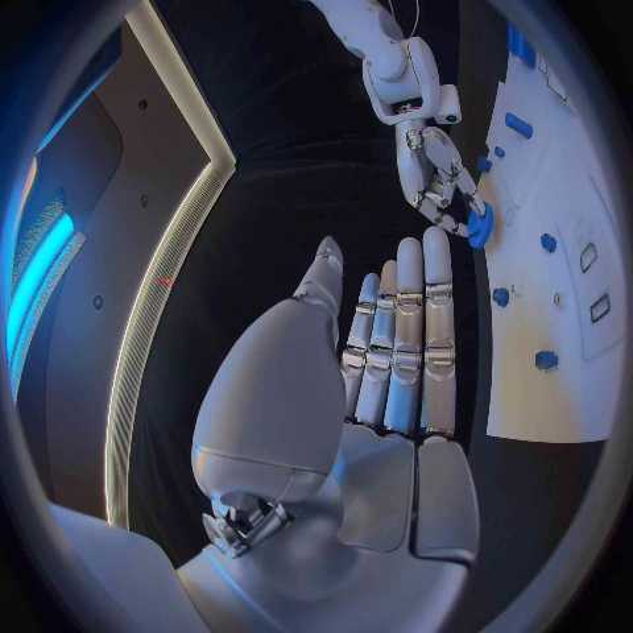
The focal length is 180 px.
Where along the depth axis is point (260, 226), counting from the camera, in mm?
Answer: About 774 millimeters.
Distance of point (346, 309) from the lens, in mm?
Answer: About 536 millimeters.
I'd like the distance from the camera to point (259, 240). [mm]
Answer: About 745 millimeters.
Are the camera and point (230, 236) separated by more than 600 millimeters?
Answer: Yep.
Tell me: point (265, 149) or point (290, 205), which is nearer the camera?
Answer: Point (290, 205).
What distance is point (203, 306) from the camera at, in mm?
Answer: About 744 millimeters.
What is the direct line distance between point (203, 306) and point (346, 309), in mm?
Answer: About 663 millimeters.
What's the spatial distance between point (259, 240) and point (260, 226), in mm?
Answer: About 76 millimeters.
